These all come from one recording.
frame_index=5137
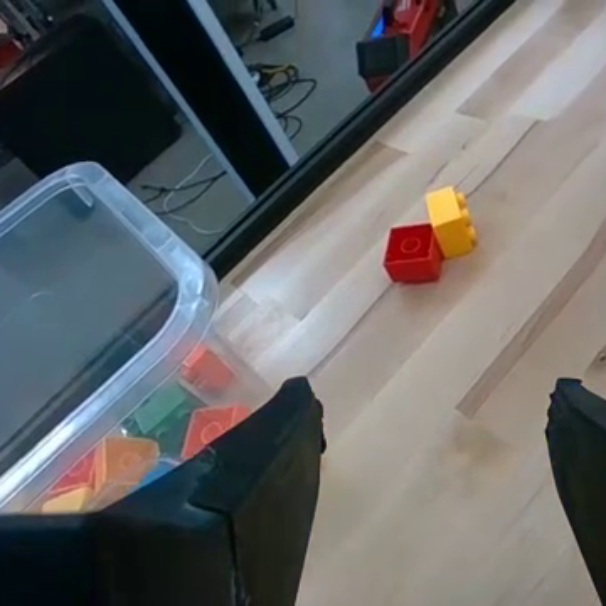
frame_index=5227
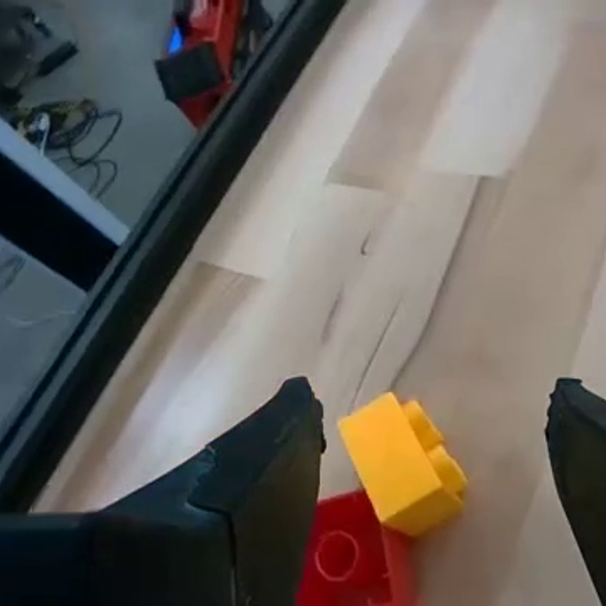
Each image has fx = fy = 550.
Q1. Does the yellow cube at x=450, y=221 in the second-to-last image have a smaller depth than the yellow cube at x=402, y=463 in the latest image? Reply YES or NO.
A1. NO.

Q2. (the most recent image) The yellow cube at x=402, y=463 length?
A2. 4 cm.

